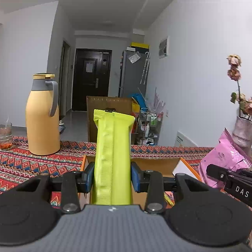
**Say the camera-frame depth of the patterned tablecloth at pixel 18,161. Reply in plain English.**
In camera coordinates, the patterned tablecloth at pixel 18,161 has a depth of 0.41 m.

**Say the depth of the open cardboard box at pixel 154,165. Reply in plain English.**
In camera coordinates, the open cardboard box at pixel 154,165 has a depth of 0.46 m.

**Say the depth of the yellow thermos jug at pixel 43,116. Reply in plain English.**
In camera coordinates, the yellow thermos jug at pixel 43,116 has a depth of 0.45 m.

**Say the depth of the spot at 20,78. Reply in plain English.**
In camera coordinates, the spot at 20,78 has a depth of 2.14 m.

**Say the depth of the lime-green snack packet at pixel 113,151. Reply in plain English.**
In camera coordinates, the lime-green snack packet at pixel 113,151 has a depth of 0.14 m.

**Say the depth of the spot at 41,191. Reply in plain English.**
In camera coordinates, the spot at 41,191 has a depth of 0.07 m.

